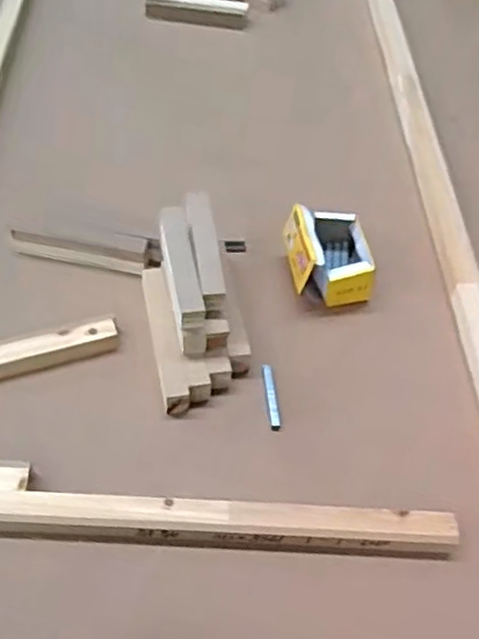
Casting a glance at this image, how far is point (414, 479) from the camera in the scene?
828mm

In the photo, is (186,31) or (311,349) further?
(186,31)

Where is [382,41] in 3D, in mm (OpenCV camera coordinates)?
(276, -537, 1415)

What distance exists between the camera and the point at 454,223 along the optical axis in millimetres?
1086

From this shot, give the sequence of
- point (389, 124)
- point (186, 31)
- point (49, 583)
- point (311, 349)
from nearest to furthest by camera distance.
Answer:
1. point (49, 583)
2. point (311, 349)
3. point (389, 124)
4. point (186, 31)

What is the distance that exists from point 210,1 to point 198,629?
1260mm

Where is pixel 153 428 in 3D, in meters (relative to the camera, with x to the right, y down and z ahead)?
(-0.113, 0.145, 0.845)

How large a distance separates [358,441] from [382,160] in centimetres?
56.4

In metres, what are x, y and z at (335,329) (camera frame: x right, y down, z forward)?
(0.137, 0.020, 0.971)

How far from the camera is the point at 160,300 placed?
93.5 centimetres

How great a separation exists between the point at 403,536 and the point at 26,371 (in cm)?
52.2

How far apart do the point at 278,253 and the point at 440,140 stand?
1.225 ft

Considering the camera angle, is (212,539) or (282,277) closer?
(212,539)

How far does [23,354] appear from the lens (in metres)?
0.866

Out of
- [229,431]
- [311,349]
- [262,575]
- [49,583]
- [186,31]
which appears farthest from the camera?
[186,31]

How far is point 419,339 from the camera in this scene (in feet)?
3.106

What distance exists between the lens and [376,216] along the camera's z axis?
1128 mm

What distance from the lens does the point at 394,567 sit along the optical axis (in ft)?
2.572

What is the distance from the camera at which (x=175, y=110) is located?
124.1cm

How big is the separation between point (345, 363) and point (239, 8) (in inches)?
35.65

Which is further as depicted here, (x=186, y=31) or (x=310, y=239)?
(x=186, y=31)

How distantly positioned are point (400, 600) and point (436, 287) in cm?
45.5

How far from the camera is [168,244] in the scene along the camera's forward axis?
90.5 centimetres
